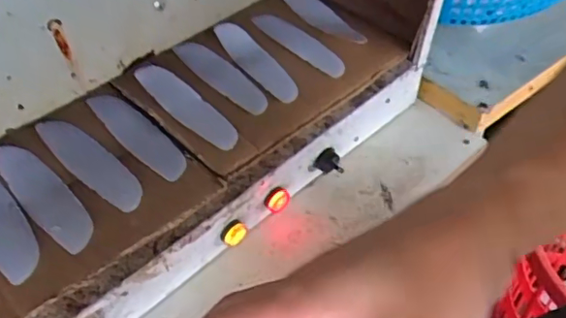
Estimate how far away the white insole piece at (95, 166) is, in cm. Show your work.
Opposite edges: (39, 122), (138, 205)
Physical span ≈ 13.6 cm
Apparent span = √((138 - 39)² + (205 - 122)²) = 129 px
Focal length ≈ 550 px
Distance = focal length · physical span / apparent span = 550 · 13.6 / 129 = 58.0 cm
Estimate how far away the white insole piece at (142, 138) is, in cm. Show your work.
Opposite edges: (93, 96), (181, 175)
Physical span ≈ 13.2 cm
Apparent span = √((181 - 93)² + (175 - 96)²) = 118 px
Distance = focal length · physical span / apparent span = 550 · 13.2 / 118 = 61.5 cm
